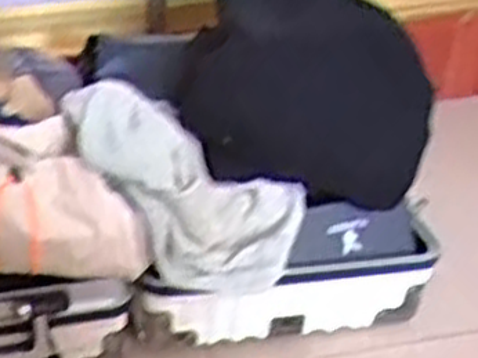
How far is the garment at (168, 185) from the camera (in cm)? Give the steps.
Edge pixels: (60, 104), (293, 244)
Actual size ~ 27.5 cm
Size in the image = sqrt((293 - 60)**2 + (244 - 104)**2) = 272 px
Focal length ~ 1000 px
Distance from the camera = focal length * actual size / size in the image = 1000 * 27.5 / 272 = 101.1 cm
